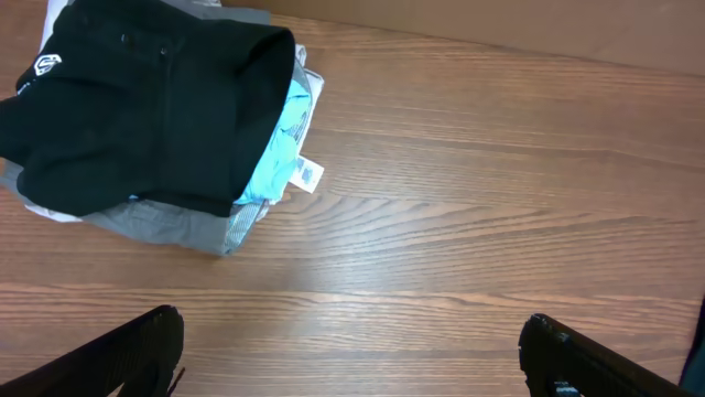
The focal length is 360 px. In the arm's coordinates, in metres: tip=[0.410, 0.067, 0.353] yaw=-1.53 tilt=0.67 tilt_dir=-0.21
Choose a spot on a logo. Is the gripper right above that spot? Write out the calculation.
Logo: pixel (46, 65)
Going straight down, the gripper lands at: (296, 281)
Error right in the image ≈ -0.225 m
Error up in the image ≈ 0.182 m
Image right, in the arm's axes = (cos(yaw), sin(yaw)) = (cos(-1.53), sin(-1.53)) = (0.041, -0.999)
Image up, in the arm's axes = (-sin(yaw), cos(yaw)) = (0.999, 0.041)
Move = error right × image right + error up × image up = -0.225 × (0.041, -0.999) + 0.182 × (0.999, 0.041) = (0.173, 0.232) m
Goal = tip + move = (0.410, 0.067) + (0.173, 0.232) = (0.583, 0.299) m
Length of the move = √(0.173² + 0.232²) = 0.289 m
Lined up (within 0.02 m)? 0.289 ≥ 0.02, so no
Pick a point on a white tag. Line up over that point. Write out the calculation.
White tag: pixel (304, 173)
Going straight down, the gripper lands at: (296, 281)
Error right in the image ≈ 0.005 m
Error up in the image ≈ 0.136 m
Image right, in the arm's axes = (cos(yaw), sin(yaw)) = (cos(-1.53), sin(-1.53)) = (0.041, -0.999)
Image up, in the arm's axes = (-sin(yaw), cos(yaw)) = (0.999, 0.041)
Move = error right × image right + error up × image up = 0.005 × (0.041, -0.999) + 0.136 × (0.999, 0.041) = (0.136, 0.001) m
Goal = tip + move = (0.410, 0.067) + (0.136, 0.001) = (0.546, 0.068) m
Length of the move = √(0.136² + 0.001²) = 0.136 m
Already lined up (within 0.02 m)? 0.136 ≥ 0.02, so no
